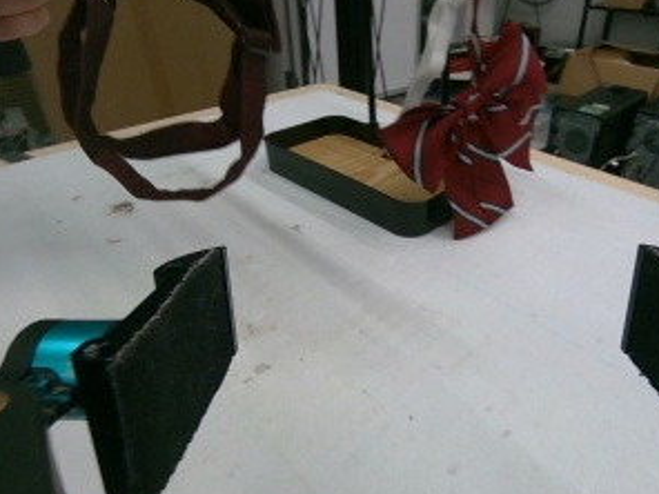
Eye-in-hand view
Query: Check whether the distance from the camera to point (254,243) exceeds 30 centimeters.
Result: Yep.
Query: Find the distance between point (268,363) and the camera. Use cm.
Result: About 26.4 centimeters.
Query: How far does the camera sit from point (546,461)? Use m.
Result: About 0.200 meters.
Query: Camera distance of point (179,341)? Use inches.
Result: About 3.1 inches.
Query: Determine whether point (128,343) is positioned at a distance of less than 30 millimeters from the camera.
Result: Nope.
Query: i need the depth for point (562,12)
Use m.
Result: About 2.897 meters.
